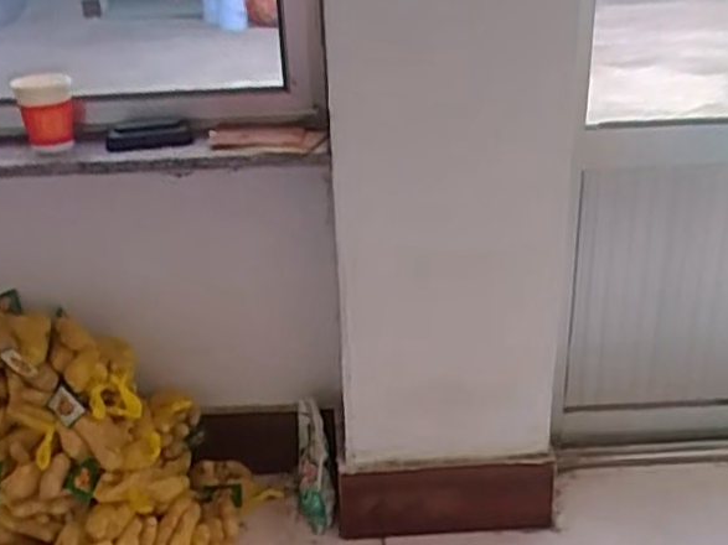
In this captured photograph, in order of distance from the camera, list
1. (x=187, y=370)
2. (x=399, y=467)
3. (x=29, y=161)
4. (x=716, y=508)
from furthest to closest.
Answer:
(x=187, y=370) → (x=716, y=508) → (x=399, y=467) → (x=29, y=161)

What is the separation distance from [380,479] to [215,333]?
409 mm

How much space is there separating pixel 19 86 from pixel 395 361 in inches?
27.02

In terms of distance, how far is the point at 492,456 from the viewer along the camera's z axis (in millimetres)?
1212

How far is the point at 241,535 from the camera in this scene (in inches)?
49.60

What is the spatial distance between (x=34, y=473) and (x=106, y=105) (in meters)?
0.542

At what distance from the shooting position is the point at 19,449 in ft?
3.751

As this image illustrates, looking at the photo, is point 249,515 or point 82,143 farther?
point 249,515

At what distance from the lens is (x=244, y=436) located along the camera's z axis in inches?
54.22

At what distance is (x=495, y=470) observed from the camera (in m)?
1.202

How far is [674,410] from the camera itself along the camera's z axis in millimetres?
1426

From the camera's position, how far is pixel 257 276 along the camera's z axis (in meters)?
1.338

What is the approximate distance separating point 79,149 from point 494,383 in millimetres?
668

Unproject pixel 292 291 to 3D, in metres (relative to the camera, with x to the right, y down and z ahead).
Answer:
(-0.114, 0.031, 1.319)

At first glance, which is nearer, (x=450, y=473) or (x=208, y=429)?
(x=450, y=473)

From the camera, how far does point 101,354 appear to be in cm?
118.0

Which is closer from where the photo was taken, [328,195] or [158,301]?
[328,195]

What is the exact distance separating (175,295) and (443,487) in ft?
1.867

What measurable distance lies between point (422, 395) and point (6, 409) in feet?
1.973

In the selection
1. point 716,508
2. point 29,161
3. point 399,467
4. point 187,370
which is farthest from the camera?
point 187,370

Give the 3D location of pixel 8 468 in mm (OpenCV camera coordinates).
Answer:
(-485, 268, 1131)

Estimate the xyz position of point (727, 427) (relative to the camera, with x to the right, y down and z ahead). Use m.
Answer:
(0.628, 0.269, 1.431)

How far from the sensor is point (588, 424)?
1.416 metres
